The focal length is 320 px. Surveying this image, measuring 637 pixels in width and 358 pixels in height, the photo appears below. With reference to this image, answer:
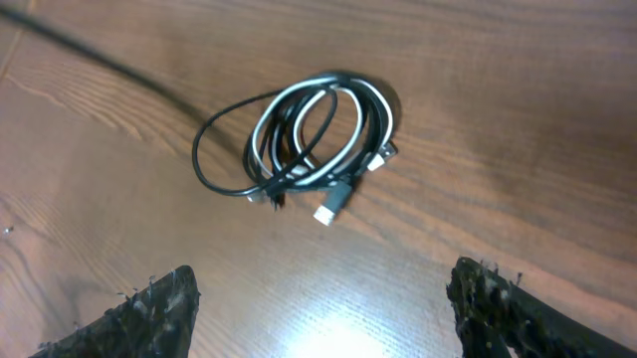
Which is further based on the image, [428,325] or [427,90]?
[427,90]

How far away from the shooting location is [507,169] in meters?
0.23

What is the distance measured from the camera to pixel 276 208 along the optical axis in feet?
1.01

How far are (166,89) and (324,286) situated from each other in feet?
1.07

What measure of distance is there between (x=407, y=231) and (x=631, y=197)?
5.48 inches

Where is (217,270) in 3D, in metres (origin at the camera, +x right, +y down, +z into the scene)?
(-0.099, 0.094, 0.324)

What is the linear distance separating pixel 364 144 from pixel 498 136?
10.2cm

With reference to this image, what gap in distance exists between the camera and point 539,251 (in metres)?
0.21

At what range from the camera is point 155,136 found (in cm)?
40.9

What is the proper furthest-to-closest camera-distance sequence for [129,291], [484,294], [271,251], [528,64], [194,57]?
[194,57] → [129,291] → [271,251] → [528,64] → [484,294]

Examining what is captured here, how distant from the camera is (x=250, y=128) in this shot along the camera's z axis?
1.131ft

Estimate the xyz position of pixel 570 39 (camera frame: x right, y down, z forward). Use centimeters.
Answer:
(18.6, -10.1, 23.2)

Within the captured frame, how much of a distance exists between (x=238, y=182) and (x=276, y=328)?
0.478ft

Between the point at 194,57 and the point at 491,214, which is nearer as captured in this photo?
the point at 491,214

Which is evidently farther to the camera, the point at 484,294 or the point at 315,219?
the point at 315,219

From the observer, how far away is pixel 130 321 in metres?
0.07

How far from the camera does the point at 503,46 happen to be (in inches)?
9.91

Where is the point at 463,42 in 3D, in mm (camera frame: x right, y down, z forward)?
(123, -112, 266)

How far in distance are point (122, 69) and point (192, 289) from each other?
0.50m

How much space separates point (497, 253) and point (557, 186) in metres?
0.06

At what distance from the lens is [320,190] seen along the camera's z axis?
293 mm

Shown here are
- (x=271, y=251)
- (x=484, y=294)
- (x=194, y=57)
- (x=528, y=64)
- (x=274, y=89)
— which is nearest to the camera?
(x=484, y=294)

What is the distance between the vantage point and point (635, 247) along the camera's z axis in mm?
194
